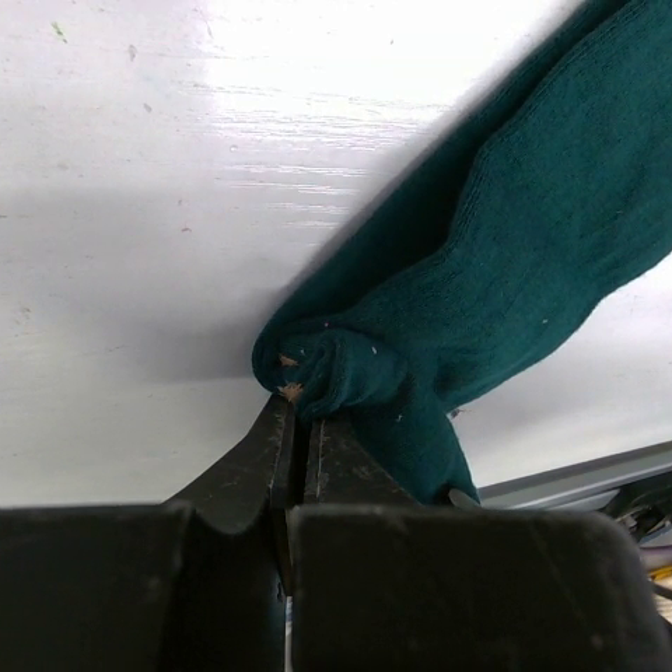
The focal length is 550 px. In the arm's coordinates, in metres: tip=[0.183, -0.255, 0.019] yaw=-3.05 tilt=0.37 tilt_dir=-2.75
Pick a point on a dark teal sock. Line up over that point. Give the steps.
Dark teal sock: at (632, 126)
Spot straight below the gripper: (294, 371)
Offset right in the image ≈ 0.082 m
Offset up in the image ≈ 0.064 m
Image right, in the arm's axes = (cos(yaw), sin(yaw)) = (cos(-3.05), sin(-3.05)) = (-0.996, -0.091)
Image up, in the arm's axes = (-sin(yaw), cos(yaw)) = (0.091, -0.996)
Move = offset right × image right + offset up × image up = 0.082 × (-0.996, -0.091) + 0.064 × (0.091, -0.996) = (-0.076, -0.071) m
New position = tip + move = (0.183, -0.255) + (-0.076, -0.071) = (0.107, -0.326) m
Length of the move = √((-0.076)² + (-0.071)²) = 0.104 m
Lined up already (within 0.02 m)? 0.104 ≥ 0.02, so no
